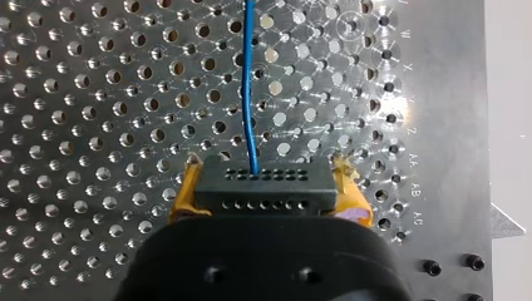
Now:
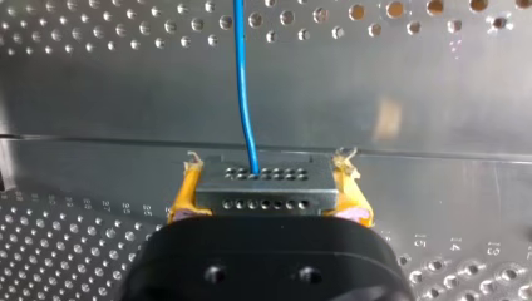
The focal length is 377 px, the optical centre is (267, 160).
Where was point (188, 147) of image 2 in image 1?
out of view
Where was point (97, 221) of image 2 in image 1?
out of view
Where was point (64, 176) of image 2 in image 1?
out of view
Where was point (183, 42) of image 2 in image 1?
out of view
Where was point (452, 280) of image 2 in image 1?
out of view
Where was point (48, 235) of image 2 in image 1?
out of view
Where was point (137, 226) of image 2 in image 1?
out of view
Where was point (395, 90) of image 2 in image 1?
out of view
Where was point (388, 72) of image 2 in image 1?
out of view
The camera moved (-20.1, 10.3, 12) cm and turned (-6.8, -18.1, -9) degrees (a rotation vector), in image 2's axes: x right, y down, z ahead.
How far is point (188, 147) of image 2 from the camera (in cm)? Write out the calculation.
Match in image 1: out of view, so can't triangulate
Depth by eye ≈ 27.4 cm
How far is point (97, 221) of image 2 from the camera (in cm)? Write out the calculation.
Match in image 1: out of view, so can't triangulate
Depth by eye ≈ 32.4 cm
